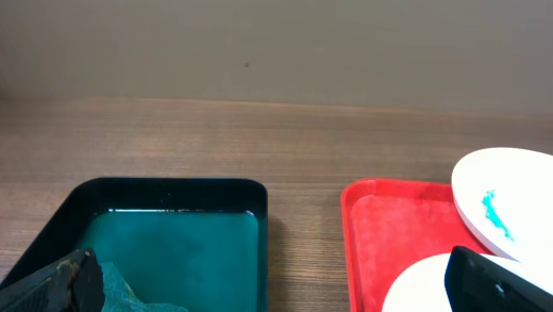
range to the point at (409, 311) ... 10.7 in
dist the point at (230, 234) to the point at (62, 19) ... 19.2 in
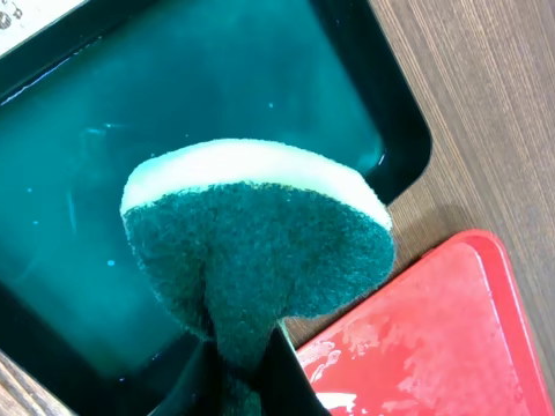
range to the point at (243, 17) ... 9.1 in
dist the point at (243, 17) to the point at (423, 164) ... 5.8 in
